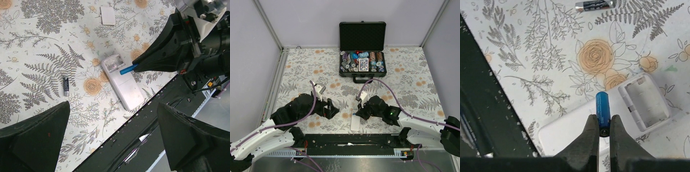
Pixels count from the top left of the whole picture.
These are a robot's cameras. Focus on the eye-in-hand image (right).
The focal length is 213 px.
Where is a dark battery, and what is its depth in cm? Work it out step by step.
Pixel: (594, 6)
Endpoints: (574, 7), (614, 2)
Size in the image = √((614 - 574)² + (7 - 2)²) = 40 px
Physical size ≈ 4.4 cm
Distance = focal length · physical size / size in the image = 213 · 4.4 / 40 = 23.4 cm
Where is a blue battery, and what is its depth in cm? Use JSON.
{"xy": [603, 107], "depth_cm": 15.3}
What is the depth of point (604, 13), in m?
0.233
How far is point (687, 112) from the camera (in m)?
0.207
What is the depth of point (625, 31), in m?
0.226
